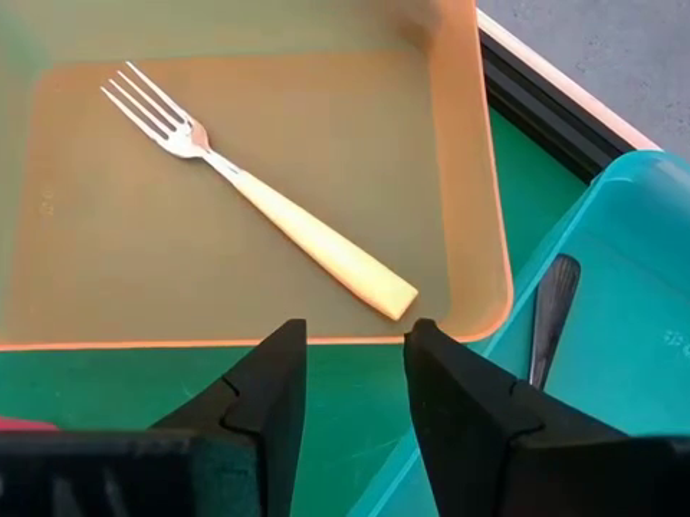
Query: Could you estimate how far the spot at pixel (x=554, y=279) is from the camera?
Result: 241mm from the camera.
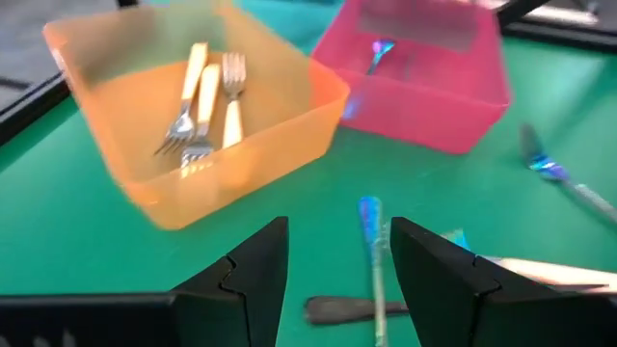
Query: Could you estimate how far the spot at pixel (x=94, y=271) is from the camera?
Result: 214mm from the camera.
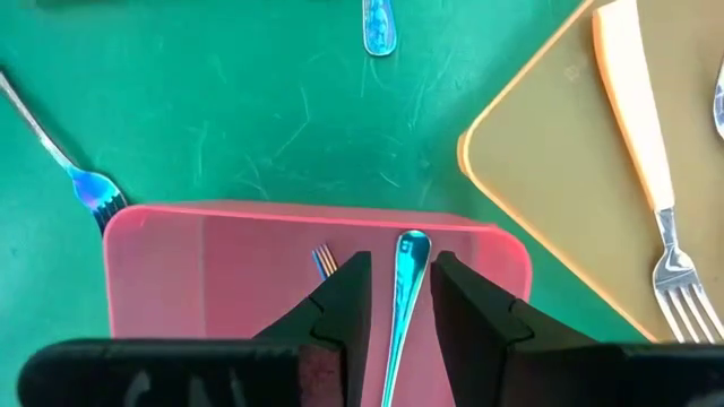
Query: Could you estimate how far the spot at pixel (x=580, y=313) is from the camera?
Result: 218mm from the camera.
